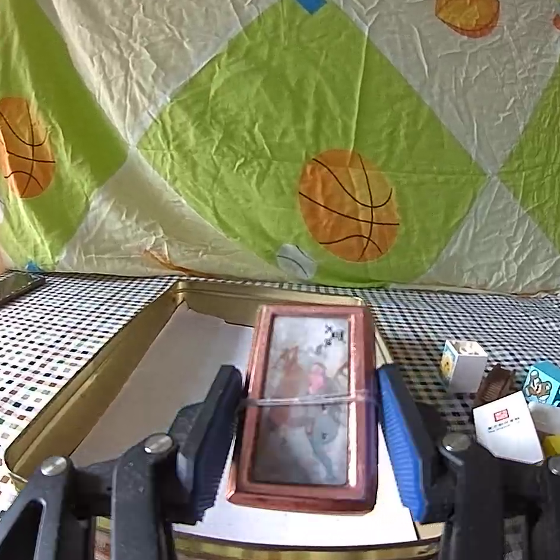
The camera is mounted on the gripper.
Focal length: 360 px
### which one is more distant the phone or the copper-framed picture box
Answer in a sentence.
The phone lies farther out.

### gripper aperture needed for the copper-framed picture box (mm)? Tell me briefly.
Approximately 39 mm.

